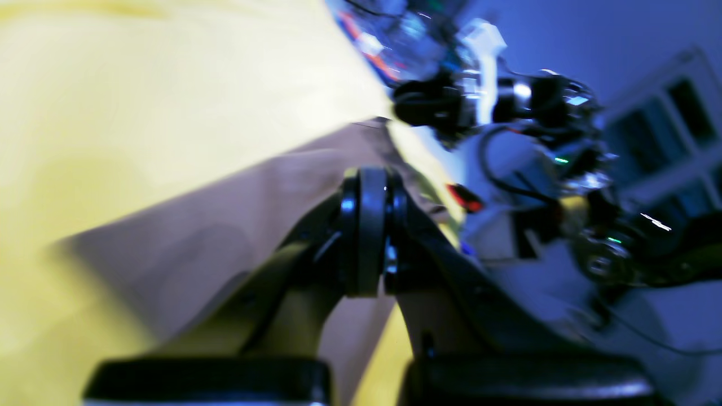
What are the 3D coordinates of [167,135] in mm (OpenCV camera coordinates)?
(-123, -44, 189)

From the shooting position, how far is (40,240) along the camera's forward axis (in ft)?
0.393

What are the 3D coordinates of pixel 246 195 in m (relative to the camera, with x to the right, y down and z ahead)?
(-0.083, -0.007, 0.212)

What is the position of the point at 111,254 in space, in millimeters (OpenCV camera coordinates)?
(-114, 22, 136)

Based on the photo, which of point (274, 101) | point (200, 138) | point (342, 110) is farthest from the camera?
point (342, 110)

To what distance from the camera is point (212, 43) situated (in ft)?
0.896

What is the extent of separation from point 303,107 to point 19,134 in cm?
24.0

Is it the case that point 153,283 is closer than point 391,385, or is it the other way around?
point 153,283

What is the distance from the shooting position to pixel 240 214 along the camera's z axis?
0.199m

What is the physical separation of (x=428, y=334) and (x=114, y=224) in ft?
0.494

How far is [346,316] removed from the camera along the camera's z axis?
0.718ft

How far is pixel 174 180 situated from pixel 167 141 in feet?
0.093

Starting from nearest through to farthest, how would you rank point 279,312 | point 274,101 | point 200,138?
1. point 279,312
2. point 200,138
3. point 274,101

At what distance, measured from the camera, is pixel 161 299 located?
141 mm

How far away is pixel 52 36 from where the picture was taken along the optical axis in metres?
0.164

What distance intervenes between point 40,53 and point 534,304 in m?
1.568

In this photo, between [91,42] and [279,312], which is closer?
[279,312]

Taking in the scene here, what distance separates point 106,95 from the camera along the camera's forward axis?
17.1 centimetres

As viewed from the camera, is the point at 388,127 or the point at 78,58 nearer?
the point at 78,58

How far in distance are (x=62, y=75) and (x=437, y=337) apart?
221mm

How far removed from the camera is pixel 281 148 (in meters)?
0.271

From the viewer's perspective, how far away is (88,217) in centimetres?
13.5

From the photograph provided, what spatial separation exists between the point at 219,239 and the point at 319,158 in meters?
0.152
